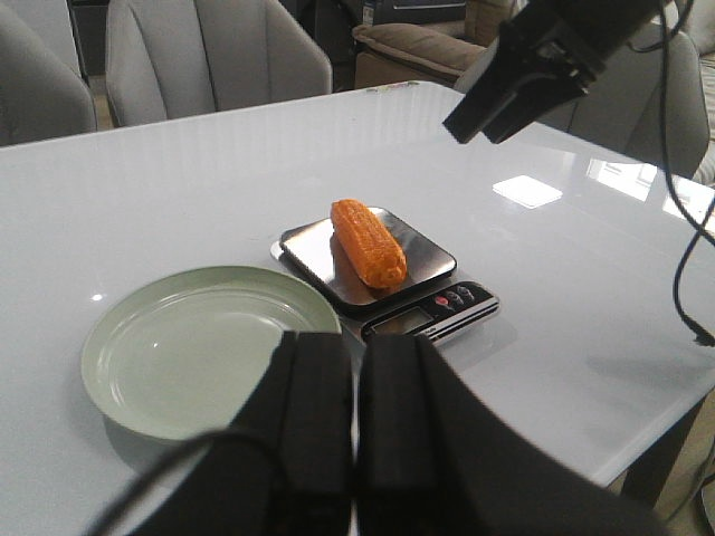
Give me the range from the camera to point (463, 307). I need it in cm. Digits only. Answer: 50.0
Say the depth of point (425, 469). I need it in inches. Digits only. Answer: 3.0
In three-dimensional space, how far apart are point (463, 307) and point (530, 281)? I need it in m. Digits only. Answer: 0.121
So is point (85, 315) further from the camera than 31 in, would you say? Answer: no
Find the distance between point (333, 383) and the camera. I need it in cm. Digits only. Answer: 9.3
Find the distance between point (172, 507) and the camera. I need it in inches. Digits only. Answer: 2.5
